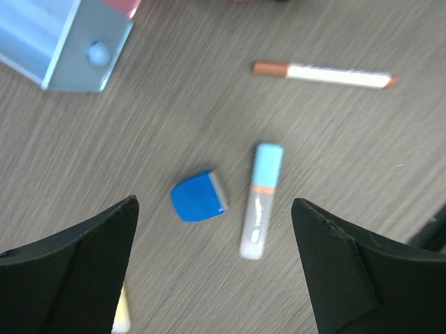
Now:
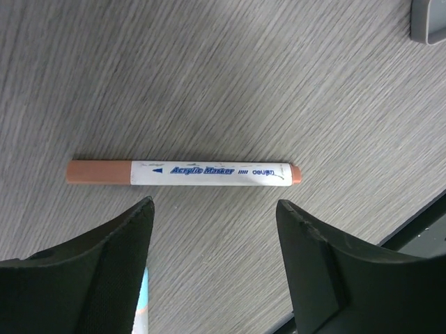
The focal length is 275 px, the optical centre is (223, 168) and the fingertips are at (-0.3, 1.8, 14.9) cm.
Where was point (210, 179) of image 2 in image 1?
[332, 76]
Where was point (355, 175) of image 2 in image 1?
out of view
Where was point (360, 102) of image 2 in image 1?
out of view
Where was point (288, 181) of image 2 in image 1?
[381, 86]
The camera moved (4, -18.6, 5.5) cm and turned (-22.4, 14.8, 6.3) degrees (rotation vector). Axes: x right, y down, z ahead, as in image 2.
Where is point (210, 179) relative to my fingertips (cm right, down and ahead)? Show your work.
Match in image 1: (332, 76)
Lens distortion: small
Without the rotation = (332, 76) rotated by (22.4, -14.8, -6.3) degrees = (253, -68)
Disparity in y = -68 − 179 = -247 px
Pixels from centre = -68 − 168 = -236 px
Depth = (focal length × move down − pixels from centre × move ahead) / disparity = (275 × (-18.6) − (-236) × 5.5) / (-247) = (-5115 − (-1298)) / (-247) = -3817 / (-247) = 15.5 cm
Right of the camera = (x − centre x) × depth / focal length = (210 − 223) × 15.5 / 275 = -0.7 cm
Down from the camera = (y − centre y) × depth / focal length = (179 − 168) × 15.5 / 275 = 0.6 cm
Offset = (right, down, depth) − fingertips = (-0.7, 0.6, 15.5) − (-0.3, 1.8, 14.9) = (-0.4, -1.2, 0.6) cm
Would closing now pinch that exact spot? maybe
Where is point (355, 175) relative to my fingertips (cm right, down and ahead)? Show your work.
Match in image 1: out of view, so can't triangulate
Estimated depth ≈ 17.4 cm
Right of the camera = (x − centre x) × depth / focal length = (355 − 223) × 17.4 / 275 = 8.4 cm
Down from the camera = (y − centre y) × depth / focal length = (175 − 168) × 17.4 / 275 = 0.4 cm
Offset = (right, down, depth) − fingertips = (8.4, 0.4, 17.4) − (-0.3, 1.8, 14.9) = (8.7, -1.4, 2.5) cm
Would closing now pinch that exact spot? no
